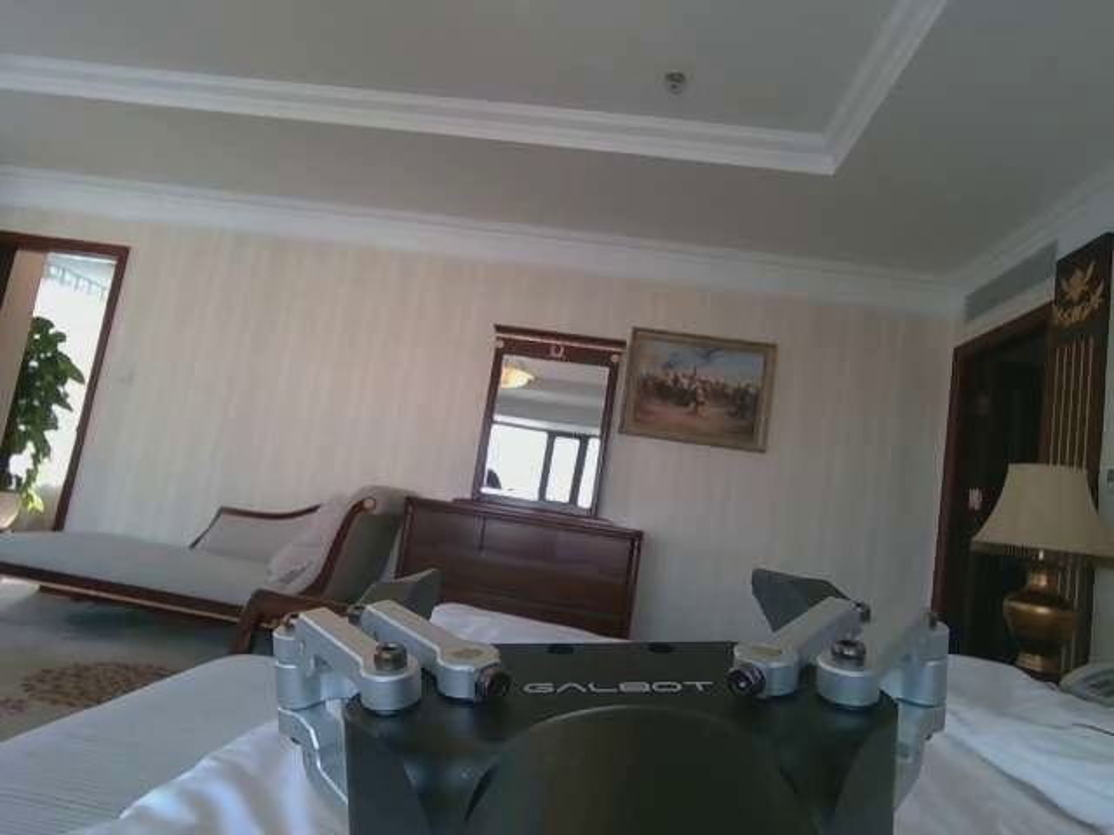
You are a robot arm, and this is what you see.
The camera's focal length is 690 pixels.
[request] Measure the width of the painting at pixel (x=698, y=390) from the image. Tell me briefly.
[reply] I'd put it at 0.78 m.
[request] In this picture, how far from the camera is the dresser at pixel (x=531, y=564)? Tell me briefly.
[reply] The camera is 3.23 m from the dresser at pixel (x=531, y=564).
[request] Depth reading at the painting at pixel (x=698, y=390)? Tell me briefly.
[reply] Its depth is about 3.76 m.
